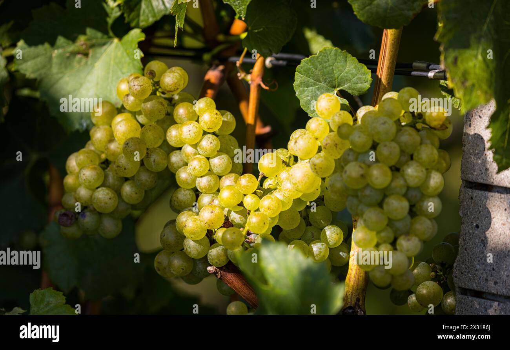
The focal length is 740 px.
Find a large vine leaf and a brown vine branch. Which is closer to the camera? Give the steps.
Large vine leaf: pixel (81, 70), depth ≈ 50.5 cm
Brown vine branch: pixel (380, 89), depth ≈ 38.0 cm
Depths: 38.0 < 50.5
Closer to the camera: brown vine branch
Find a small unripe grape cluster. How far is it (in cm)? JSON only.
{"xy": [122, 154], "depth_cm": 42.9}
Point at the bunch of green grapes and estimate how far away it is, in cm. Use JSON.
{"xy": [248, 198], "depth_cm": 38.6}
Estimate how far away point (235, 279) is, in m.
0.389
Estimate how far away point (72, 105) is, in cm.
50.1
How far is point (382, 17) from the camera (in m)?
0.360
